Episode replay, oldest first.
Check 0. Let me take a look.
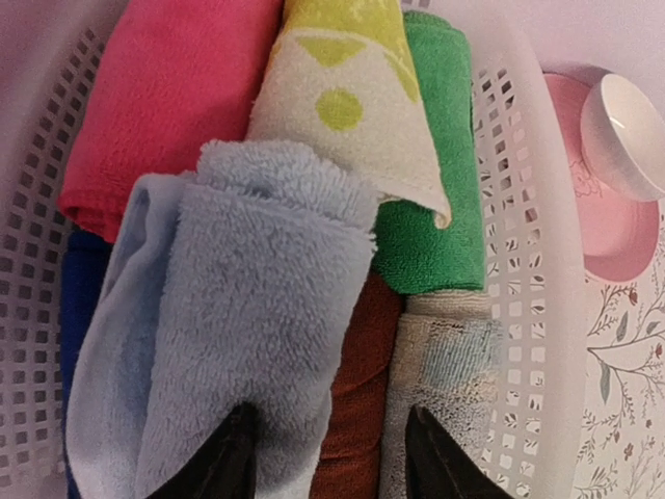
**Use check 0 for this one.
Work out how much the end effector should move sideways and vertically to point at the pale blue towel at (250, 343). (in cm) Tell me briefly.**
Slide 2.0 cm left and 3.0 cm up.

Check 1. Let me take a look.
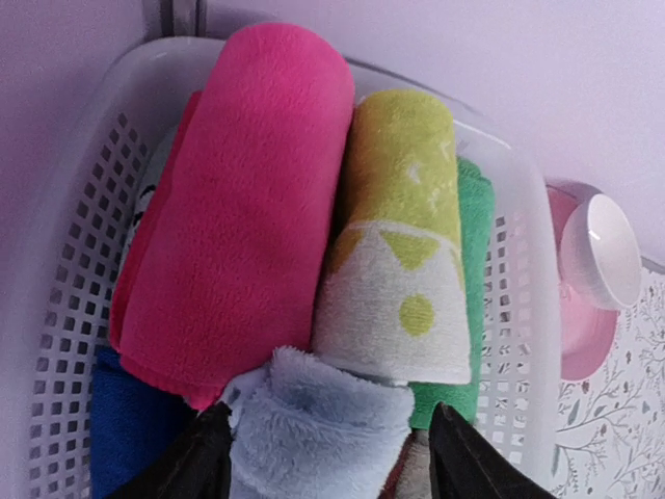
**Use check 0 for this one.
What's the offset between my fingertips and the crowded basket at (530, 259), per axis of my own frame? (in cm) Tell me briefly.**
8.9 cm right, 2.1 cm up and 6.2 cm forward, gripper frame.

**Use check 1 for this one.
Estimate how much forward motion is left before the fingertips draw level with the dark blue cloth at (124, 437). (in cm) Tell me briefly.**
About 1.6 cm, forward only.

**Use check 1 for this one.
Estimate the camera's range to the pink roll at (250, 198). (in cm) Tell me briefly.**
The camera is 11.6 cm from the pink roll at (250, 198).

